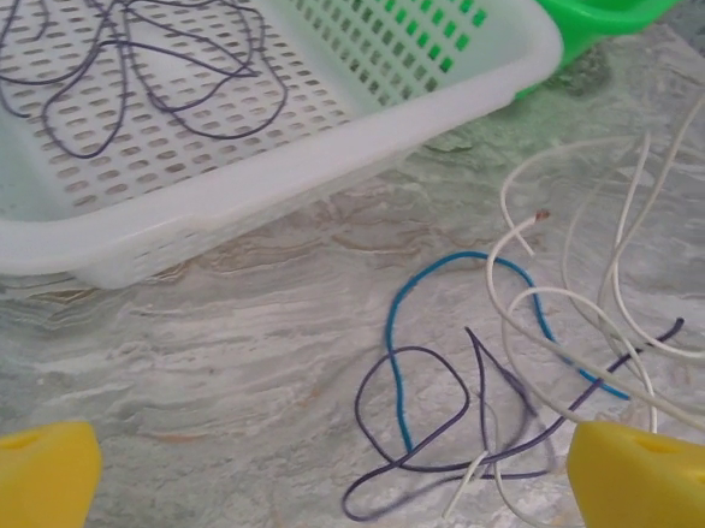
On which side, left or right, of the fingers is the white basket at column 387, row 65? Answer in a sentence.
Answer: The answer is right.
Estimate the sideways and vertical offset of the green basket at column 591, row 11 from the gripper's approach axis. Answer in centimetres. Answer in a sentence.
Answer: Shift 14.2 cm right and 9.0 cm up.
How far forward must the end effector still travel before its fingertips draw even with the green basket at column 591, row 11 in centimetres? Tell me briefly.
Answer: About 22.6 cm, forward only.
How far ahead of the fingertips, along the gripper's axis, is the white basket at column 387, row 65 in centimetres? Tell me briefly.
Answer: 24.3 cm or so.
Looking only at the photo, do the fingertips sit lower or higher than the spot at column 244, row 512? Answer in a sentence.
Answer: In the photo, the fingertips appear higher than the spot at column 244, row 512.
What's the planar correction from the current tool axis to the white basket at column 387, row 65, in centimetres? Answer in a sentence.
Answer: You'd move 3.4 cm right and 6.1 cm up.
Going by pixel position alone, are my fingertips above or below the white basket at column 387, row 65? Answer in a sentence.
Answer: In the picture, the fingertips are below the white basket at column 387, row 65.
